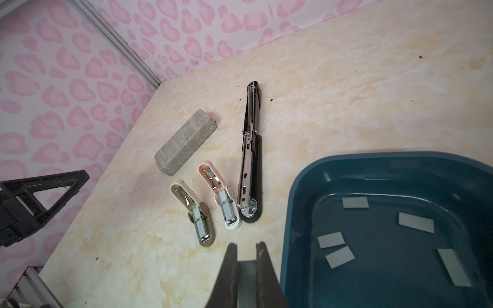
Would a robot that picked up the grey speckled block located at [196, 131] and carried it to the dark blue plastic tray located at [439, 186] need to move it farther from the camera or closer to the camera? Closer.
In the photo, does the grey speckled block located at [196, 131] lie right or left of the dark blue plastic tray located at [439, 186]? Left.
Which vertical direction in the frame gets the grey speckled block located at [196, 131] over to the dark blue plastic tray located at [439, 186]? Down.
